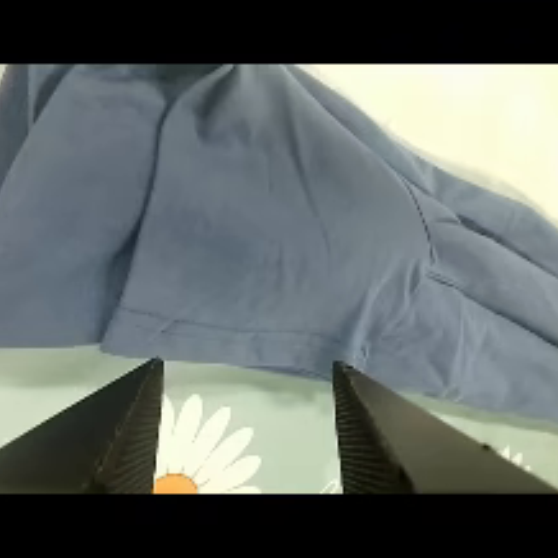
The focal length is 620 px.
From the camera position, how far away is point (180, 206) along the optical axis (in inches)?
11.51

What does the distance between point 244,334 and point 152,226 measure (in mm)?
80

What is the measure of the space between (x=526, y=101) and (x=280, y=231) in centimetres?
24.6

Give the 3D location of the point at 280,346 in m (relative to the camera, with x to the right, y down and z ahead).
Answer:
(0.001, 0.038, 0.344)

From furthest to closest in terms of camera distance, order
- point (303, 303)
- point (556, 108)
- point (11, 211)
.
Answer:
1. point (556, 108)
2. point (303, 303)
3. point (11, 211)

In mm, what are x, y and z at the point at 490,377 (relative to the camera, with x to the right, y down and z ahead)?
(159, 74, 468)

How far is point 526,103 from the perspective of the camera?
18.09 inches

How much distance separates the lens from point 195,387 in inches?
12.34

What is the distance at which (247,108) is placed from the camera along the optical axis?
307mm

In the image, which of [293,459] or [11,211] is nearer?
[11,211]

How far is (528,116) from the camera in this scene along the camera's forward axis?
0.464 m

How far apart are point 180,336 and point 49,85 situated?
129 millimetres

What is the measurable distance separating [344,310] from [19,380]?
0.185 m

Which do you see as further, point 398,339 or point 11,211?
point 398,339

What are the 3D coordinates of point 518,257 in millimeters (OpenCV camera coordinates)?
(179, -16, 466)

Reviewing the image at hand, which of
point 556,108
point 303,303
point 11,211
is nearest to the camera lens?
point 11,211

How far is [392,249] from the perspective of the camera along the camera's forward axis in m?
0.376

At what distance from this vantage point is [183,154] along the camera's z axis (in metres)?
0.291

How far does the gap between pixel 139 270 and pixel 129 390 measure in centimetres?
19.4

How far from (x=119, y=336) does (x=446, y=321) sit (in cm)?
23.3

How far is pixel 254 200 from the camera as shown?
31.8cm

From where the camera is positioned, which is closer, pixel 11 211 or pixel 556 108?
pixel 11 211

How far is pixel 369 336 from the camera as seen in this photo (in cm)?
38.7
